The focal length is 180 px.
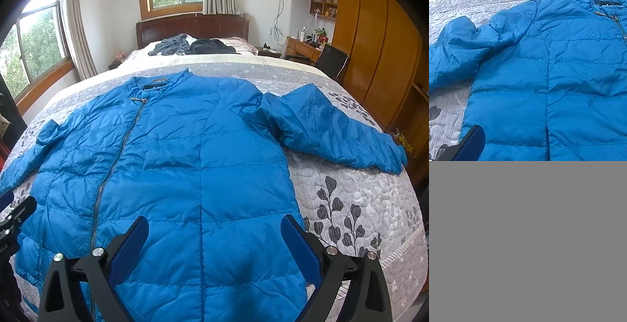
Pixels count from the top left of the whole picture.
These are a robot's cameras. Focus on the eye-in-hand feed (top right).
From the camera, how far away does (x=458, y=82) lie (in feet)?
0.834

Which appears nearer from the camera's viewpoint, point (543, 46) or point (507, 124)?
point (507, 124)

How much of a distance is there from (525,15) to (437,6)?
14.40 inches

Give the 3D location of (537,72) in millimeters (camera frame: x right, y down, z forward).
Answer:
(12, -10, 234)

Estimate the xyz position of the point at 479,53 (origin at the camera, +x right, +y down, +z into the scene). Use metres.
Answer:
(-0.070, -0.039, 0.253)

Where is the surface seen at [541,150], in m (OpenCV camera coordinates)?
(0.011, 0.066, 0.162)

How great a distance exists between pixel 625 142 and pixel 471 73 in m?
0.214

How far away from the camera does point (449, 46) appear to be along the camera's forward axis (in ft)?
0.844

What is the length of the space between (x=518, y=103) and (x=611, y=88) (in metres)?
0.112

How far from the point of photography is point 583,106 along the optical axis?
0.188m

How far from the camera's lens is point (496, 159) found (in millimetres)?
160

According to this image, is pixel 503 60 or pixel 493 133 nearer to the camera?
pixel 493 133

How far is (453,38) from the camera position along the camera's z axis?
263 millimetres

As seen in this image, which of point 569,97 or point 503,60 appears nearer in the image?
point 569,97

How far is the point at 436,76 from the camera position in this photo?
0.236 m

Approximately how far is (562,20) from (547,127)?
22.3 cm

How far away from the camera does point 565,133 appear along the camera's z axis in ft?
0.555

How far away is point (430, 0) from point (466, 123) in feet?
2.058

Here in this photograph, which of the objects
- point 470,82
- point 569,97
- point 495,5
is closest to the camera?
point 569,97

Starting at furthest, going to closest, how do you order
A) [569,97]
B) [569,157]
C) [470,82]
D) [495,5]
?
[495,5] → [470,82] → [569,97] → [569,157]

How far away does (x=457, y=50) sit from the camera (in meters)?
0.252

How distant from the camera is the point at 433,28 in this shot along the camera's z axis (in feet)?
1.314
